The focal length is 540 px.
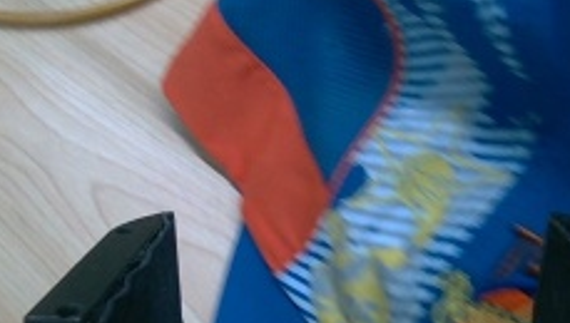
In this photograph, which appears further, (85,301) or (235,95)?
(235,95)

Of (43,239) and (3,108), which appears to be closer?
(43,239)

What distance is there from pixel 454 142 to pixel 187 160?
0.10 metres

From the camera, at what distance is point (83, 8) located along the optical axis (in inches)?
8.91

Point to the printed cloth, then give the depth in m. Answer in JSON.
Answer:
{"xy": [481, 162], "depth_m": 0.131}

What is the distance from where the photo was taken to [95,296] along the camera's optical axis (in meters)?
0.07

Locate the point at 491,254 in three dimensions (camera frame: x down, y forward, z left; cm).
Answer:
(2.1, 11.8, -4.6)

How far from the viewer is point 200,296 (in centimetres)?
17.6

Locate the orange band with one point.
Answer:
[267,147]

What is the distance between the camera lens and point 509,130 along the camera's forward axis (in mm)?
129

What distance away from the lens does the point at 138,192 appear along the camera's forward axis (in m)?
0.19

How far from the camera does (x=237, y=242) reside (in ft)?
0.58

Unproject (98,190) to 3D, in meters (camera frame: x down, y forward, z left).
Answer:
(0.010, 0.194, 0.066)

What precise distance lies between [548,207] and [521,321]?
1.02 inches

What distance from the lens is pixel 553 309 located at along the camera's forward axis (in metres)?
0.08

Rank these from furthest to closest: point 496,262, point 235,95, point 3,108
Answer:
point 3,108, point 235,95, point 496,262

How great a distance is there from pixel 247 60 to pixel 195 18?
2.46 inches

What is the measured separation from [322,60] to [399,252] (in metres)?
0.06

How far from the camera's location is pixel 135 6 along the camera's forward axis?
0.23 m
